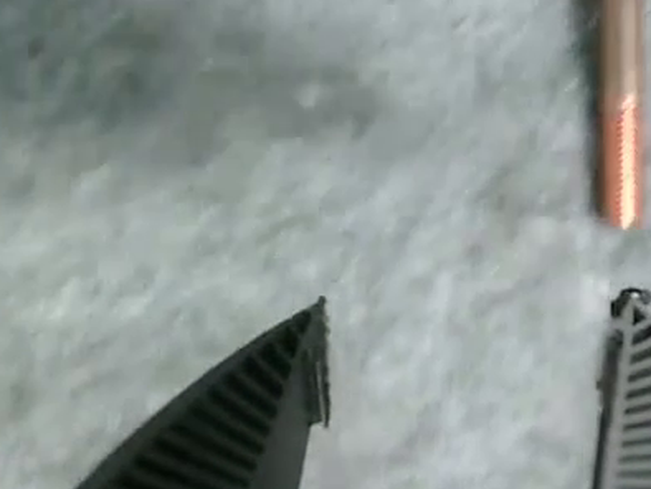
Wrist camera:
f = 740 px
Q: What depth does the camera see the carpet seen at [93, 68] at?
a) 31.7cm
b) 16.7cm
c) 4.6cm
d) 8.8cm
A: b) 16.7cm
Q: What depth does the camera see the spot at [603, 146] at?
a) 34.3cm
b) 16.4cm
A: b) 16.4cm
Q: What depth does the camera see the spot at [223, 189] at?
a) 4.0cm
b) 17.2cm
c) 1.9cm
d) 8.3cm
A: b) 17.2cm
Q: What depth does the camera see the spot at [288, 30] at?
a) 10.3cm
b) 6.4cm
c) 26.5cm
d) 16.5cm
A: d) 16.5cm
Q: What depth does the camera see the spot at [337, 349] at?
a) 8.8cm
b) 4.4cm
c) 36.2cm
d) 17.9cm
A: d) 17.9cm
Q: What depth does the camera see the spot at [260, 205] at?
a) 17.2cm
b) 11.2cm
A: a) 17.2cm
